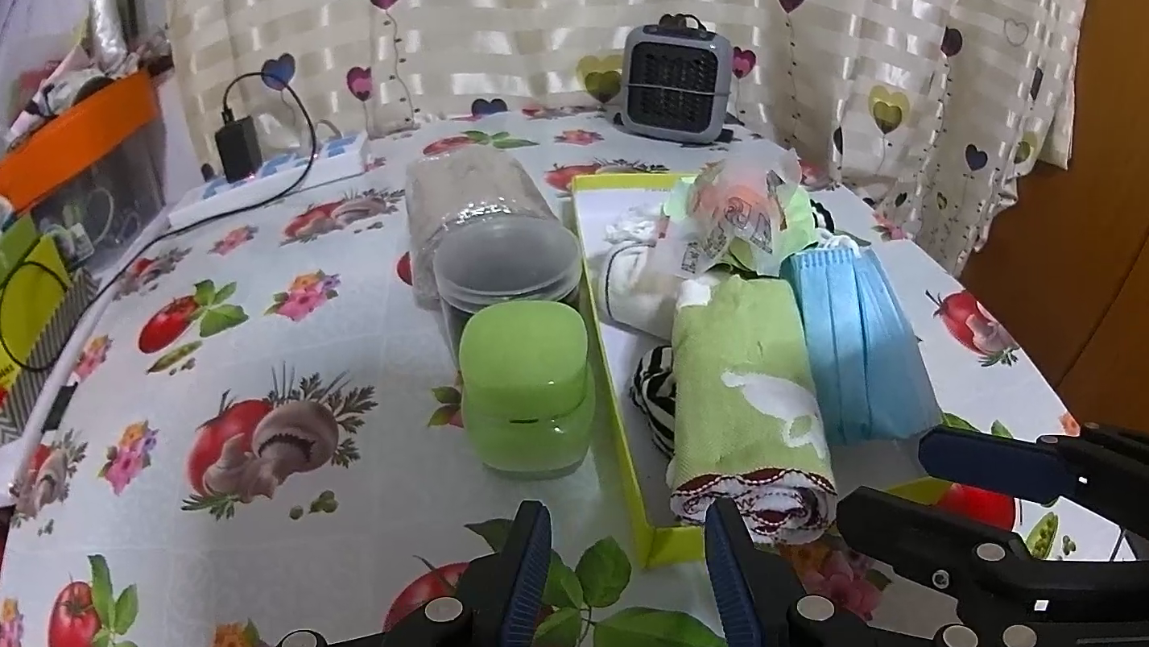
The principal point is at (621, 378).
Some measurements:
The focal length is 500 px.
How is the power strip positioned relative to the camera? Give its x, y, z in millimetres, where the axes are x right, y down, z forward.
-295, -236, 419
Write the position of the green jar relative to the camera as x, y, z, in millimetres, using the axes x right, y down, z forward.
-35, -12, 174
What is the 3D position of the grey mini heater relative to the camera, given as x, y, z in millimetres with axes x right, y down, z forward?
56, -333, 452
